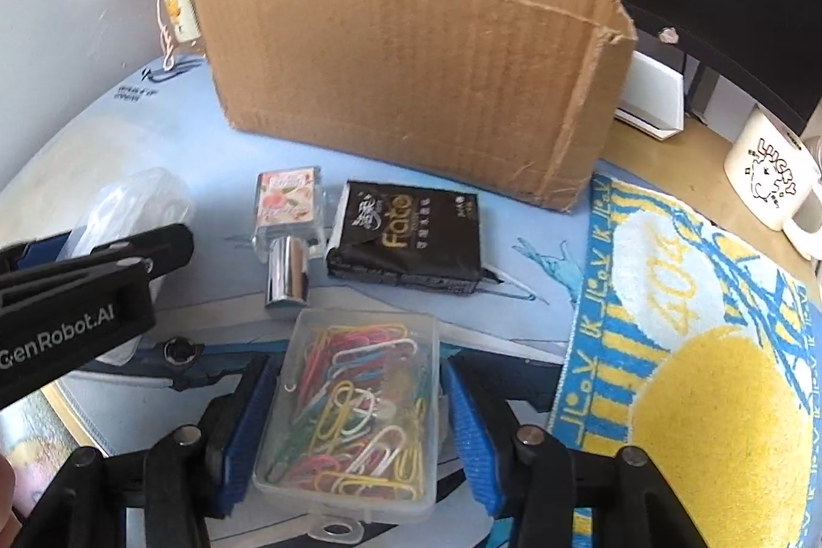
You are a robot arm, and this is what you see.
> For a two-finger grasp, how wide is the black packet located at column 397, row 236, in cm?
around 6.2 centimeters
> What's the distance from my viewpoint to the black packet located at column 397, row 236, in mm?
around 153 millimeters
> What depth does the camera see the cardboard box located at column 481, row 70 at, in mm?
around 129 millimeters
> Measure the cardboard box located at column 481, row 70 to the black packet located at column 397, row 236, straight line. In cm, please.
around 7.8 centimeters
